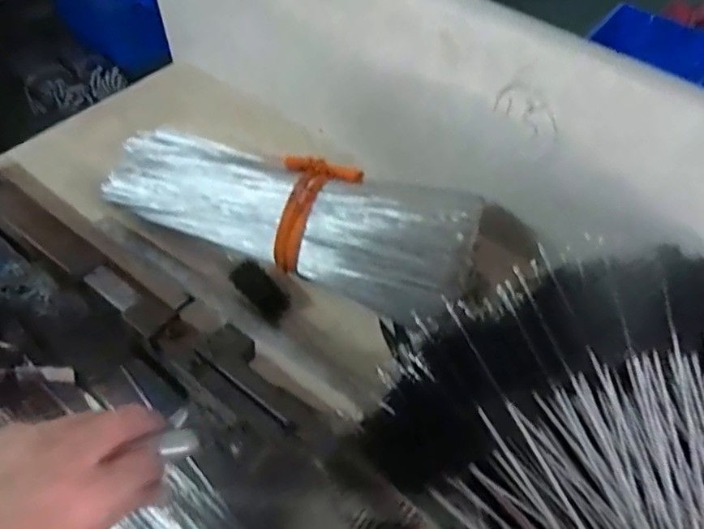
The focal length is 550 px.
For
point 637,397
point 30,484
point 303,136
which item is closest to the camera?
point 30,484

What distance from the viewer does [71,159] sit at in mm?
754

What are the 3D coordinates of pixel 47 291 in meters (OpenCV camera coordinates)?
(-0.308, 0.028, 0.555)

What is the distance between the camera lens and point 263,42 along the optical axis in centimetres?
71.7

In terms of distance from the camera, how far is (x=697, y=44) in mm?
2030

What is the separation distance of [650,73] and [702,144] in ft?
0.265

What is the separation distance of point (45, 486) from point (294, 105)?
0.557m

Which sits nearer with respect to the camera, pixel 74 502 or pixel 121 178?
pixel 74 502

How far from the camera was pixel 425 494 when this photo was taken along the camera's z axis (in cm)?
44.7

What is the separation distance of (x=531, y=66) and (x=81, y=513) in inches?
19.87

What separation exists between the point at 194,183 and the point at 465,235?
314mm

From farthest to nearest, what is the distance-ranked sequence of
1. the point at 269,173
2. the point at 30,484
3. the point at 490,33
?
the point at 269,173, the point at 490,33, the point at 30,484

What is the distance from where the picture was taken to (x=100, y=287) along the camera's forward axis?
435 mm

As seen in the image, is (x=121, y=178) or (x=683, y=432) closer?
(x=683, y=432)

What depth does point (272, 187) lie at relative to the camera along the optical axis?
0.615 meters

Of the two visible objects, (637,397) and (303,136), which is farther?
(303,136)

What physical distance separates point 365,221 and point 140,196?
0.853 ft

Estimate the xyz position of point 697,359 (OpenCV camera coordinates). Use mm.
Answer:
(291, 80, 462)

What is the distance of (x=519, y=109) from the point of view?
555 millimetres

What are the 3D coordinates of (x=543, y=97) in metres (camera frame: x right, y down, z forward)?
(0.185, -0.162, 0.532)

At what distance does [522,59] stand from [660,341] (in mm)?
284

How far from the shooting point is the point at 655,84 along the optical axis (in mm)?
481

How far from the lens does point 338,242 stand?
58.3 cm
